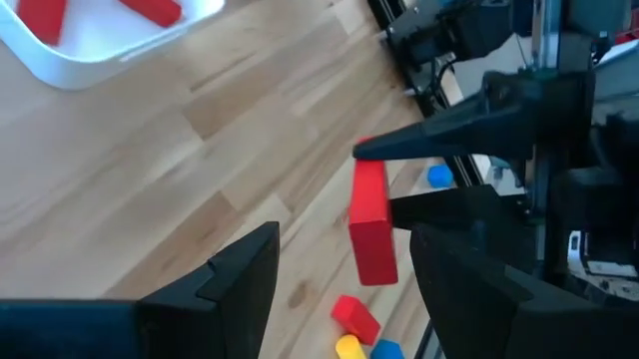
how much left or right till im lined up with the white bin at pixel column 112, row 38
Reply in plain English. Looks like 18.5 cm to the left.
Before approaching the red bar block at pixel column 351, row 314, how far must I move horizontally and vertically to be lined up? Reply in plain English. 2.5 cm to the right and 22.5 cm down.
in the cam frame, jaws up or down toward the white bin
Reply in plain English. The answer is up.
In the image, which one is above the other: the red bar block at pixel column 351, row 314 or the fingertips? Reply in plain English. The fingertips appear above the red bar block at pixel column 351, row 314 in the image.
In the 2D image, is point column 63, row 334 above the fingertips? No.
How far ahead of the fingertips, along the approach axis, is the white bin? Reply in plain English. That'd be 19.4 cm.
